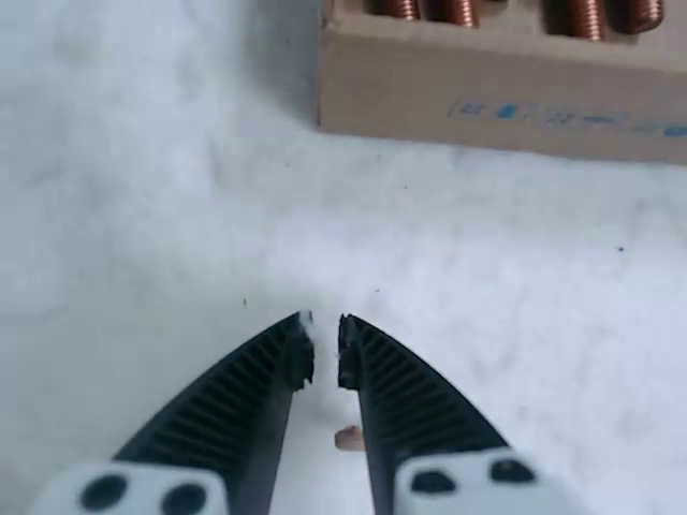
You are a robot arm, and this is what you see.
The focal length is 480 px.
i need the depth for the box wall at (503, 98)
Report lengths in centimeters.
Approximately 12.9 centimeters
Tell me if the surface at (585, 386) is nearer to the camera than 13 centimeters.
Nope
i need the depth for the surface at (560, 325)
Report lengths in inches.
Approximately 6.5 inches
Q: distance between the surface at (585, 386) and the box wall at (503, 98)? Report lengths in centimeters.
Approximately 10.2 centimeters
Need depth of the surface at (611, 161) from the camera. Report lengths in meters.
Approximately 0.173 meters
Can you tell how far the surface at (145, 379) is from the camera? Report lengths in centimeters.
Approximately 15.2 centimeters
